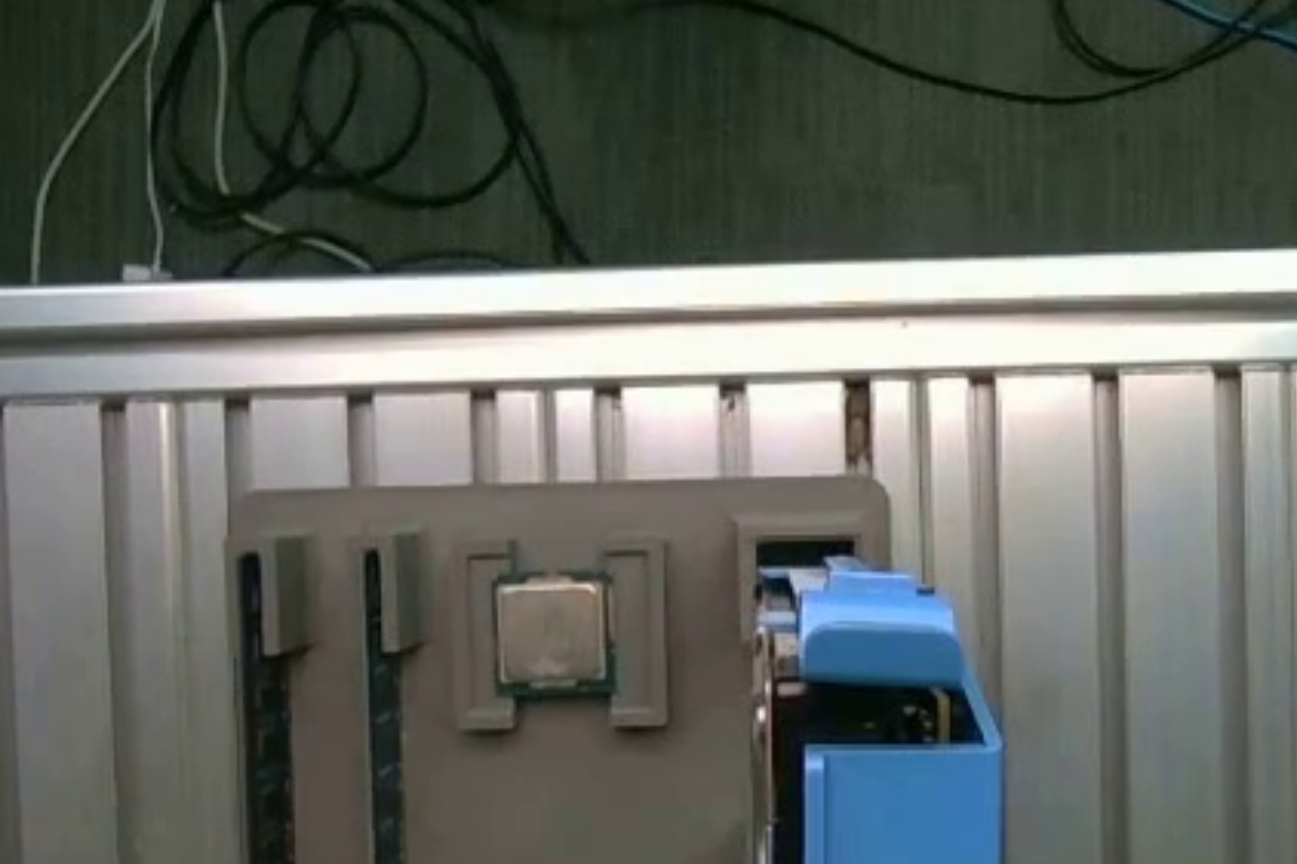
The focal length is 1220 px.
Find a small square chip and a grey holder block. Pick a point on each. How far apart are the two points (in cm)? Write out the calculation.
Small square chip: pixel (551, 619), depth ~ 37.2 cm
Grey holder block: pixel (634, 558), depth ~ 37.6 cm
Difference in the image plane ~ 3.1 cm
Depth difference = 37.6 - 37.2 = 0.4 cm
Distance = sqrt(difference in the image plane**2 + depth difference**2) = sqrt(3.1**2 + 0.4**2) = 3.1 cm
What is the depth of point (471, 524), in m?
0.381
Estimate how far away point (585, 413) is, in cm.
39.1
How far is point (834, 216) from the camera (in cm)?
123.7
